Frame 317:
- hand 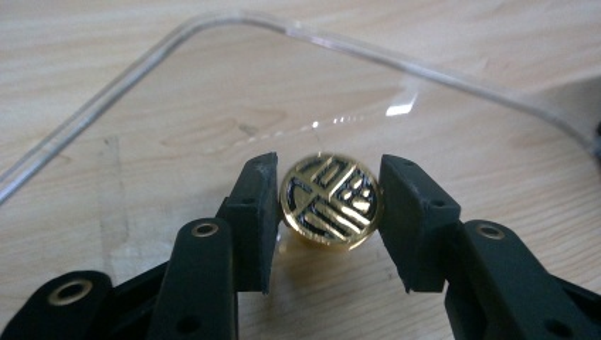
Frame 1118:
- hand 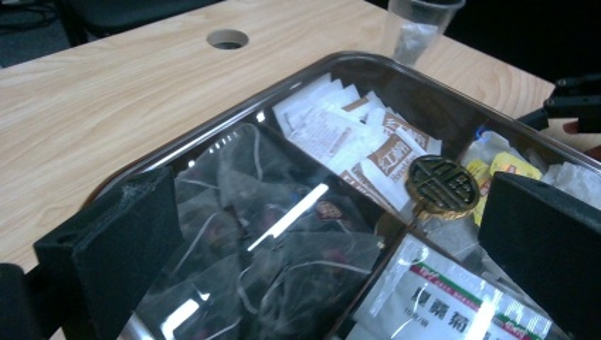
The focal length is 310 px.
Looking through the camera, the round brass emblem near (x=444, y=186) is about 132 mm away.
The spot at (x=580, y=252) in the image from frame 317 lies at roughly 130 mm from the camera.
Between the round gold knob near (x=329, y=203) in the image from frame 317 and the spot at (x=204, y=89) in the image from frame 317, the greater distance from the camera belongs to the spot at (x=204, y=89) in the image from frame 317.
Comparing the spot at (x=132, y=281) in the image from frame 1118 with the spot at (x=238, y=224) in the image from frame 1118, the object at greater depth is the spot at (x=238, y=224) in the image from frame 1118.
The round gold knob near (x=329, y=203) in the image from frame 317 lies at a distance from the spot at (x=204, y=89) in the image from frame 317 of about 109 mm.
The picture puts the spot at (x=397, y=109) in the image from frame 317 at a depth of 168 mm.
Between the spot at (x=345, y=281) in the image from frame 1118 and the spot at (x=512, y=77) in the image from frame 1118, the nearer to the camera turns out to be the spot at (x=345, y=281) in the image from frame 1118.
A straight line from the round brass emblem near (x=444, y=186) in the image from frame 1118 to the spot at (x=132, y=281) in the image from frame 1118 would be 120 mm long.
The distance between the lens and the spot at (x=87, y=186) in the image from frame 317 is 128 mm.
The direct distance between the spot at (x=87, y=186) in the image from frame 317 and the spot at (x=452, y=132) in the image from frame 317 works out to 176 mm.
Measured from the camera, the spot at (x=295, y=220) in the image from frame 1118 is 168 mm away.
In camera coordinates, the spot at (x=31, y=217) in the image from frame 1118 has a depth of 201 mm.
